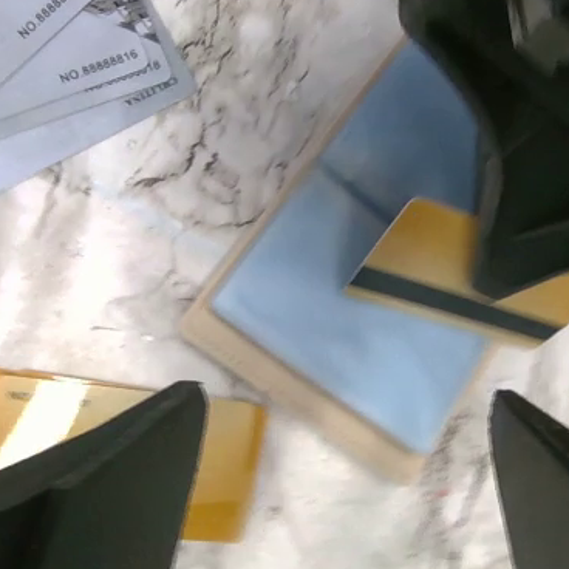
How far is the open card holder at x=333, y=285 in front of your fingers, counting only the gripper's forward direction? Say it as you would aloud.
Seven centimetres.
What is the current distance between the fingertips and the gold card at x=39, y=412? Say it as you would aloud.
Twelve centimetres.
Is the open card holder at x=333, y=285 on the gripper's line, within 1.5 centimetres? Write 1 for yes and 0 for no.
0
